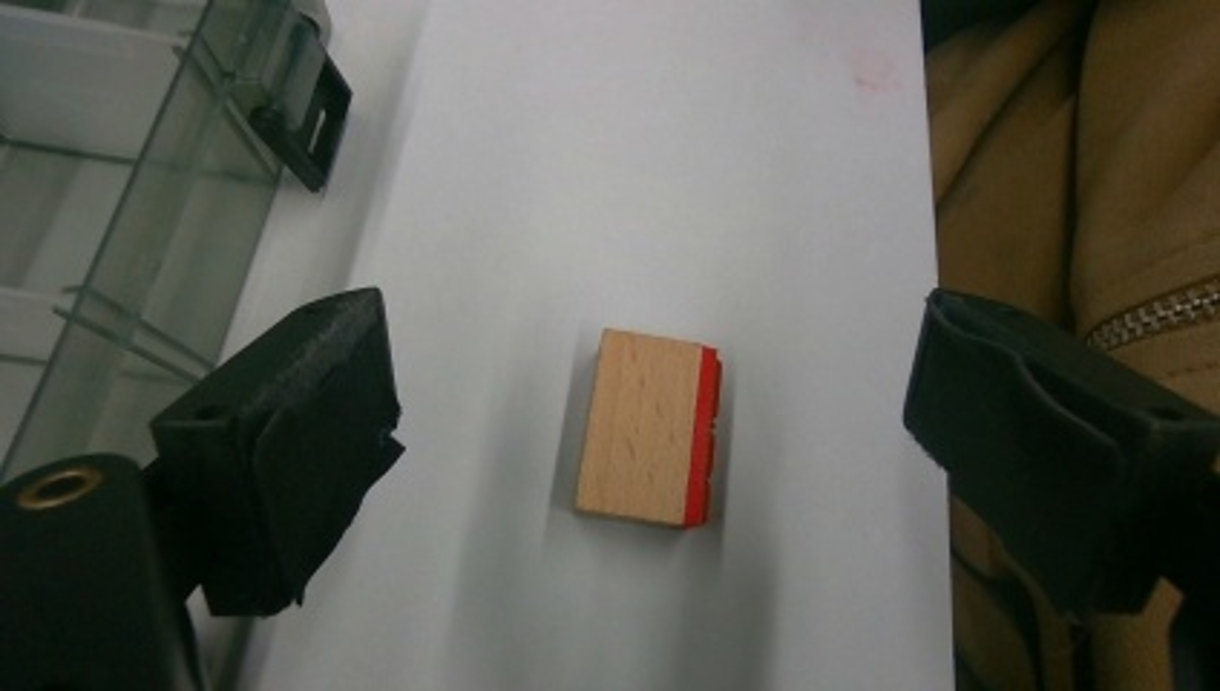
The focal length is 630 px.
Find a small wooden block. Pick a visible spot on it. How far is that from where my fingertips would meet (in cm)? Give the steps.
Where the fingertips would meet: pixel (666, 381), depth: about 11.2 cm
Small wooden block: pixel (645, 464), depth: about 11.4 cm
Forward = object depth - fingertip depth = 11.4 - 11.2 = 0.2 cm
Right of the fingertips: about -0.4 cm
Down from the fingertips: about 1.5 cm
Distance = sqrt(forward^2 + right^2 + down^2) = sqrt(0.2^2 + (-0.4)^2 + 1.5^2) = 1.6 cm
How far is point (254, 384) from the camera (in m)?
0.07
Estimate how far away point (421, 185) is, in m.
0.15
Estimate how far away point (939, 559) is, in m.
0.13
